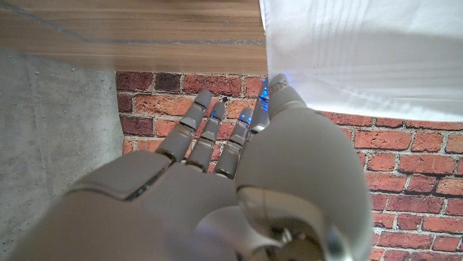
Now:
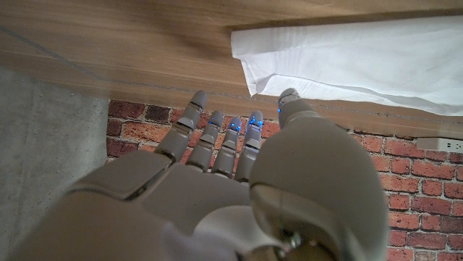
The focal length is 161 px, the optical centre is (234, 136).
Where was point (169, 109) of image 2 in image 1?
[180, 76]
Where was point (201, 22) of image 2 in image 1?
out of view
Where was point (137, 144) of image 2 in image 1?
[151, 119]
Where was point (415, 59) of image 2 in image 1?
out of view
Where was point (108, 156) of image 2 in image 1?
[125, 134]
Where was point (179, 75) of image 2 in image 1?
[178, 11]
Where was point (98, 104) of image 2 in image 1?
[105, 77]
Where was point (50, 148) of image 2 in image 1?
[64, 131]
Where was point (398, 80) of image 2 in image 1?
out of view
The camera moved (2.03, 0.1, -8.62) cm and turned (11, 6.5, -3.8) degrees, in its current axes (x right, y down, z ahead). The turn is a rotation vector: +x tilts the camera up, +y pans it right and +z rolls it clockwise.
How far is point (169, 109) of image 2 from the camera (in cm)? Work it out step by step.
In image 1: (180, 76)
Lens distortion: small, but non-square pixels can throw off triangulation
Estimated depth ≈ 60.8 cm
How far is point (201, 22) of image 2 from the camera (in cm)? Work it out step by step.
In image 1: out of view, so can't triangulate
Estimated depth ≈ 14.8 cm
